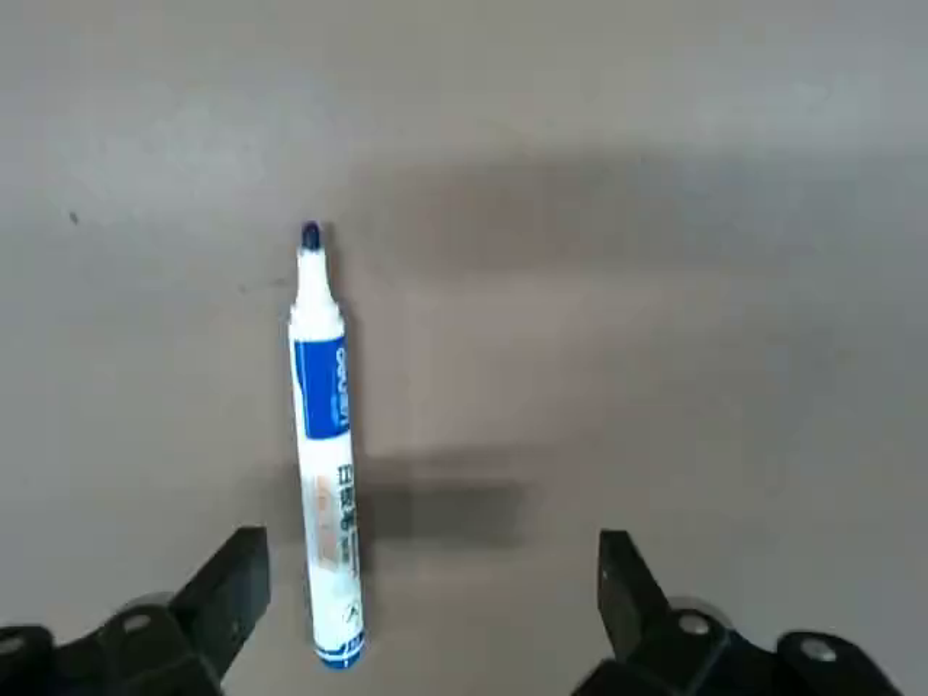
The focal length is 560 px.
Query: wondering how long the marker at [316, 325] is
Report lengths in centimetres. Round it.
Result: That's around 14 centimetres.
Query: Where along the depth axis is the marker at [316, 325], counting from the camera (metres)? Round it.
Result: Close to 0.15 metres.
